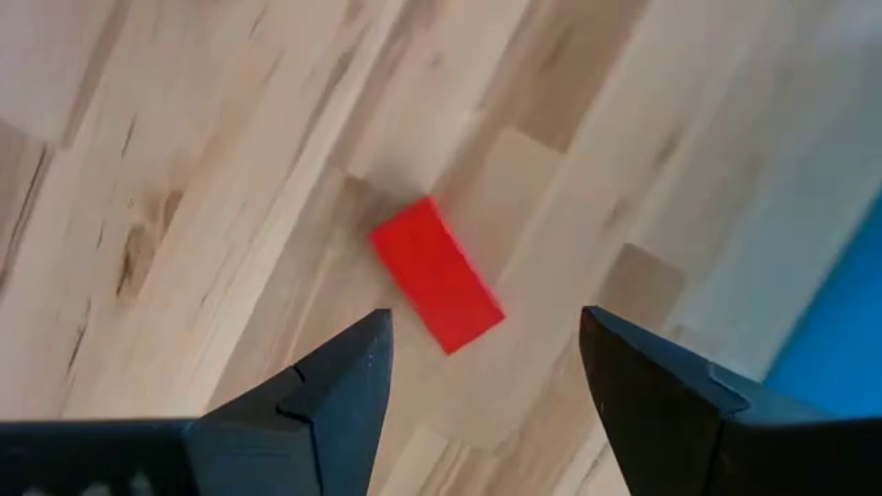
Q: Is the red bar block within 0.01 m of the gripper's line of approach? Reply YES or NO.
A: NO
